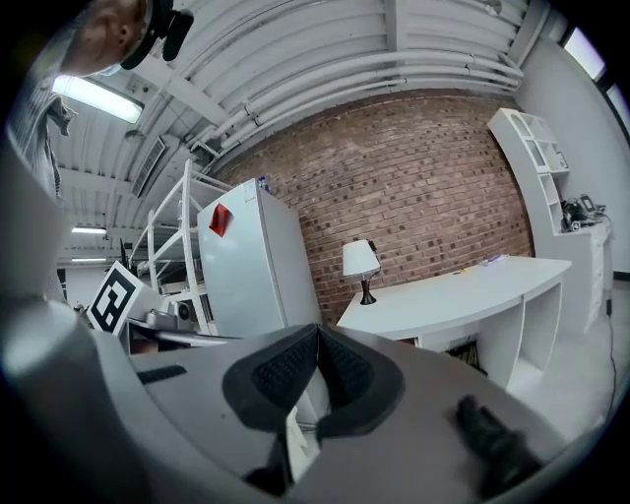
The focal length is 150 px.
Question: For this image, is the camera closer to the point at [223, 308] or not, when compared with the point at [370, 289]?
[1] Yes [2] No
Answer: 1

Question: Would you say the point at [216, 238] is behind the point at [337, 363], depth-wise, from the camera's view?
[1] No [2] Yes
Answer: 2

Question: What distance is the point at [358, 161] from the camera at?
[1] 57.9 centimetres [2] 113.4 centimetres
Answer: 2

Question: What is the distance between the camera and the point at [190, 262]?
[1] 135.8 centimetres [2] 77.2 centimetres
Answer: 2

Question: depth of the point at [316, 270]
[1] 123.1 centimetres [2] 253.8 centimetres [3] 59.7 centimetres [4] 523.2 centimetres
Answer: 1

